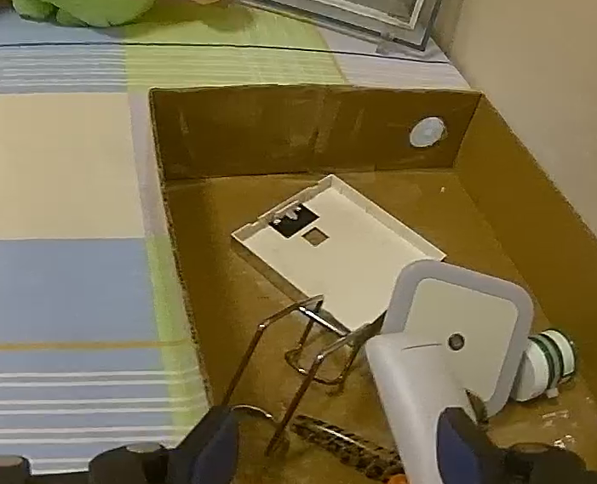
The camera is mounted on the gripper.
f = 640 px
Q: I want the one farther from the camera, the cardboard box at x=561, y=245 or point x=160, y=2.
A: Point x=160, y=2
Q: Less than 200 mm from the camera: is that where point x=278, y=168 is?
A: No
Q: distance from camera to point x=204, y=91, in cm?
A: 33.9 cm
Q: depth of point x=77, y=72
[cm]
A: 44.8 cm
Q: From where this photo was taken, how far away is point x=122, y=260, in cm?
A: 33.2 cm
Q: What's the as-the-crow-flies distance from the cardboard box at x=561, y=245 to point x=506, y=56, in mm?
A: 231 mm
